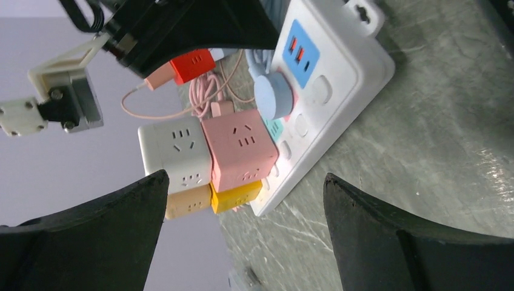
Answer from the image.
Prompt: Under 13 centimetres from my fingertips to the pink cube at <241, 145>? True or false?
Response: true

